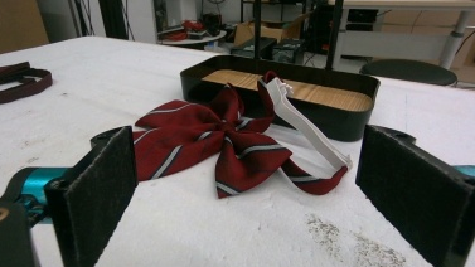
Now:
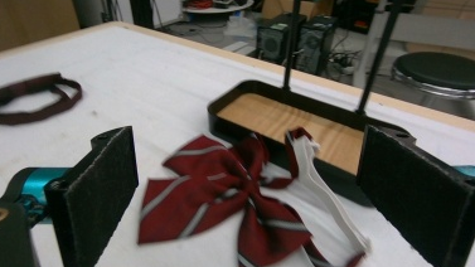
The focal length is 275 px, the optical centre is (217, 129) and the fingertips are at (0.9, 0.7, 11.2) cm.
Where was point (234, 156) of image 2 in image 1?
[208, 108]
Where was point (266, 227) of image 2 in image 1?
[244, 156]
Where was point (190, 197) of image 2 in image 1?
[164, 141]
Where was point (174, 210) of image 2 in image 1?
[147, 153]
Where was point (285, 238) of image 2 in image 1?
[264, 160]
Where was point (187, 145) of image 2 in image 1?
[159, 106]
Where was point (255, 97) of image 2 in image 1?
[228, 72]
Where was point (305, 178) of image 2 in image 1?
[279, 107]
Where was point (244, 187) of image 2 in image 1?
[219, 128]
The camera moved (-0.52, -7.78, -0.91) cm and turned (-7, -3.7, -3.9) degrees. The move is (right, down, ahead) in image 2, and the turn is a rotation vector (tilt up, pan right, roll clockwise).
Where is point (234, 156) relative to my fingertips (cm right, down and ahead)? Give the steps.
Same point in image 1: (208, 108)
Lens distortion: small
Without the rotation = (208, 108) rotated by (7, 3.7, 3.9) degrees = (228, 74)
Disparity in y = 74 - 156 = -82 px
Pixels from centre = 74 - 129 = -55 px
Depth = (focal length * move down - pixels from centre * move ahead) / disparity = (275 * (-7.78) - (-55) * (-0.91)) / (-82) = (-2139.5 - 50.05) / (-82) = -2189.55 / (-82) = 26.7 cm
Right of the camera = (x - centre x) * depth / focal length = (234 - 217) * 26.7 / 275 = 1.7 cm
Down from the camera = (y - centre y) * depth / focal length = (156 - 129) * 26.7 / 275 = 2.6 cm
Offset = (right, down, depth) - fingertips = (1.7, 2.6, 26.7) - (0.9, 0.7, 11.2) = (0.8, 1.9, 15.5) cm
Between the fingers? no
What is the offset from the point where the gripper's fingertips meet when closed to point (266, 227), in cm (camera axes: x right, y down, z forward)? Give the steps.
Same point in image 1: (244, 156)
Lens distortion: small
Without the rotation = (244, 156) rotated by (7, 3.7, 3.9) degrees = (261, 125)
Disparity in y = 125 - 227 = -102 px
Pixels from centre = 125 - 129 = -4 px
Depth = (focal length * move down - pixels from centre * move ahead) / disparity = (275 * (-7.78) - (-4) * (-0.91)) / (-102) = (-2139.5 - 3.64) / (-102) = -2143.14 / (-102) = 21.0 cm
Right of the camera = (x - centre x) * depth / focal length = (266 - 217) * 21.0 / 275 = 3.7 cm
Down from the camera = (y - centre y) * depth / focal length = (227 - 129) * 21.0 / 275 = 7.5 cm
Offset = (right, down, depth) - fingertips = (3.7, 7.5, 21.0) - (0.9, 0.7, 11.2) = (2.8, 6.8, 9.8) cm
Between the fingers? no
